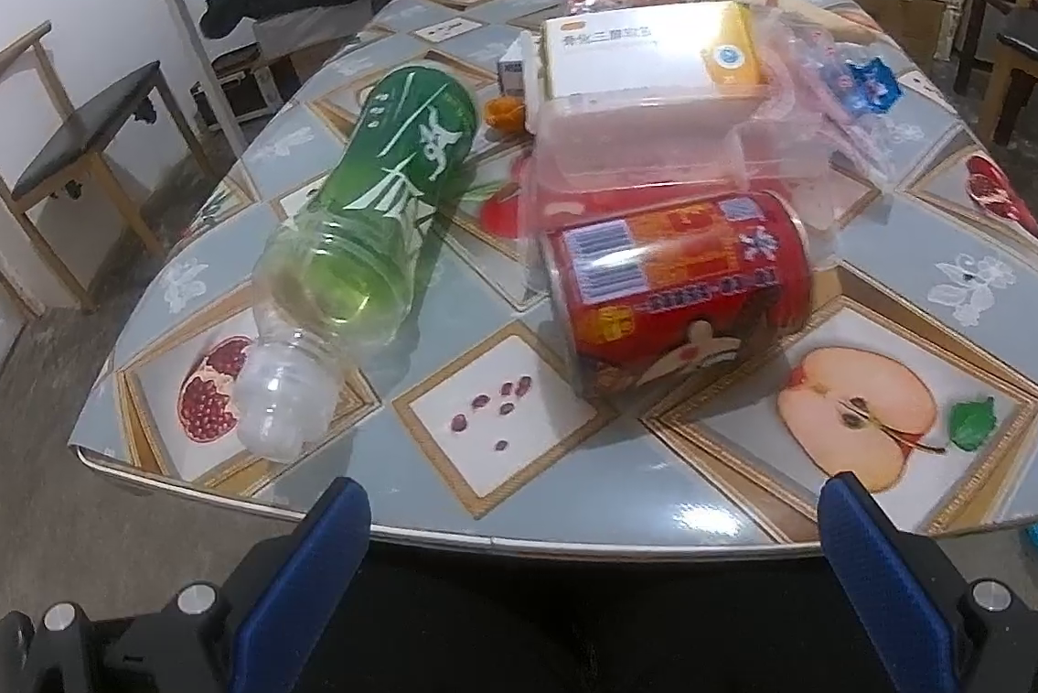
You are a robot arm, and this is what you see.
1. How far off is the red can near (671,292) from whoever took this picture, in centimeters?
The camera is 17.9 centimeters from the red can near (671,292).
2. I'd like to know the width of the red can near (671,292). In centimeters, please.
5.7 centimeters wide.
